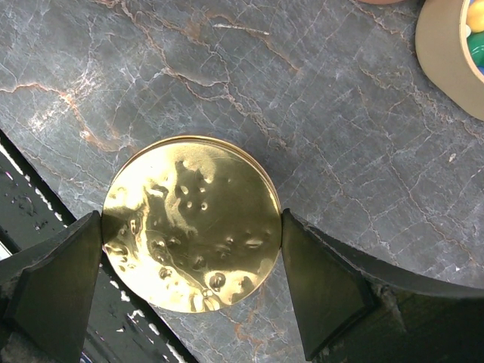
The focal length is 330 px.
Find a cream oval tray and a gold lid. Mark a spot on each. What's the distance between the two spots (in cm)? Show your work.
Cream oval tray: pixel (446, 62), depth: about 16.5 cm
Gold lid: pixel (192, 208), depth: about 14.2 cm
Gap across the image: about 14.8 cm
Depth gap = 16.5 - 14.2 = 2.3 cm
Distance = sqrt(gap across the image^2 + depth gap^2) = sqrt(14.8^2 + 2.3^2) = 15.0 cm
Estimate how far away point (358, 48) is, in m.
0.19
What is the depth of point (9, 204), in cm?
22.2
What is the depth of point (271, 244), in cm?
14.5
